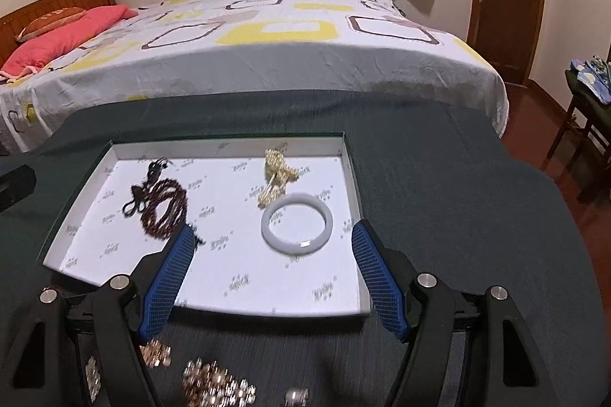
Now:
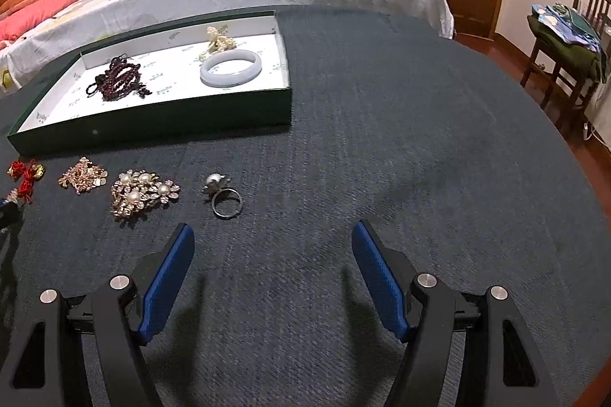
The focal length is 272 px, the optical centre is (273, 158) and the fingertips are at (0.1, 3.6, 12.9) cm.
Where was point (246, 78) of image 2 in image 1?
[316, 246]
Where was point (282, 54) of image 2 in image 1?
[353, 202]
